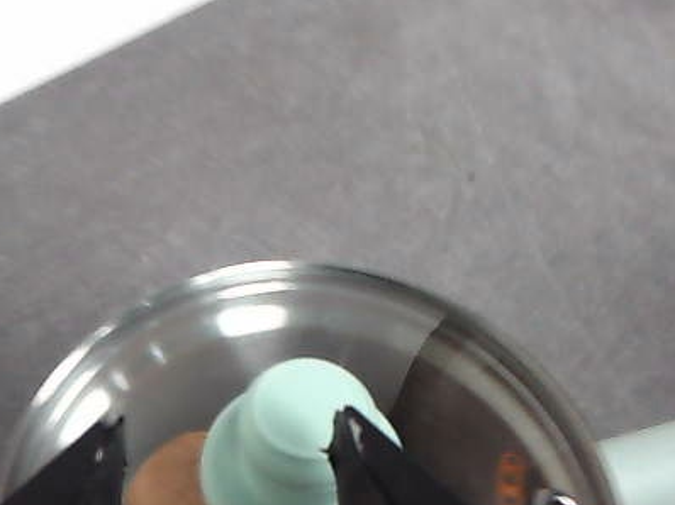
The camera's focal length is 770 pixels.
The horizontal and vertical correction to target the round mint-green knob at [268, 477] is one centimetre to the right and four centimetres down.
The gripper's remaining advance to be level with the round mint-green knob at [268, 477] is four centimetres.
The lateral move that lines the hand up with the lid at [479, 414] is seven centimetres to the right.
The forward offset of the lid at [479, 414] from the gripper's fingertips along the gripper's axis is nine centimetres.
